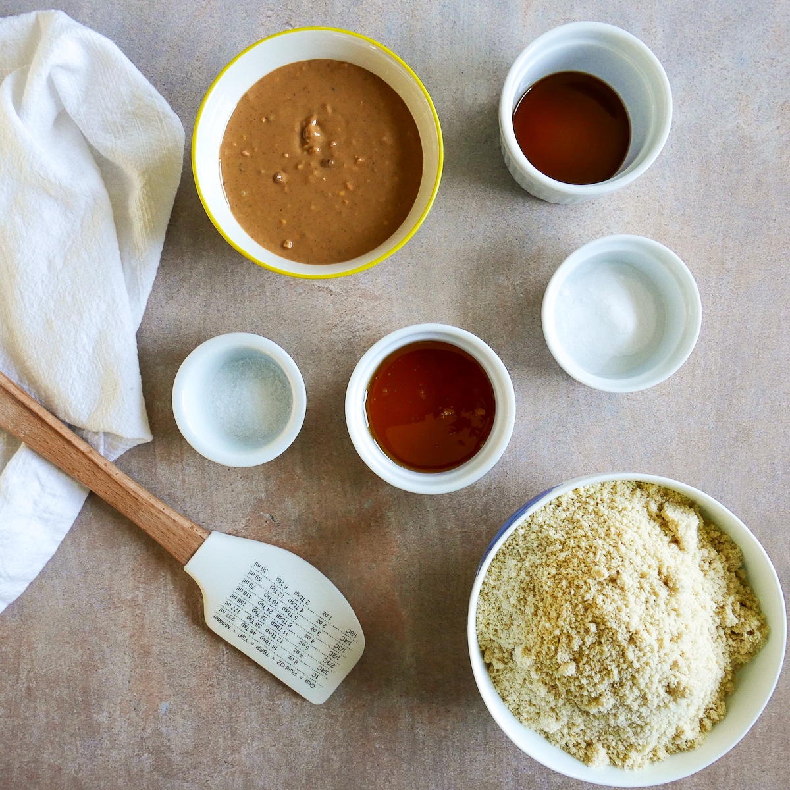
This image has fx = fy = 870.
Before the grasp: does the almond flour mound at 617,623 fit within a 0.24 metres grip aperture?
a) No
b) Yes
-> b
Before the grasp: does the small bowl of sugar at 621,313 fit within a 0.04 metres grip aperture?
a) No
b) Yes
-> a
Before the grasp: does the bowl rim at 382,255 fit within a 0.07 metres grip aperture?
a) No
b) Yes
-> a
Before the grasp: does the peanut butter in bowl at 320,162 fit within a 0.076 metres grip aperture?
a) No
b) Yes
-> a
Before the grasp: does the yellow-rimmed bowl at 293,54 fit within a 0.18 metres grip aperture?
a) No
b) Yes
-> b
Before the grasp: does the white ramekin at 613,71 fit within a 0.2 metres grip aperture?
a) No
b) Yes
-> b
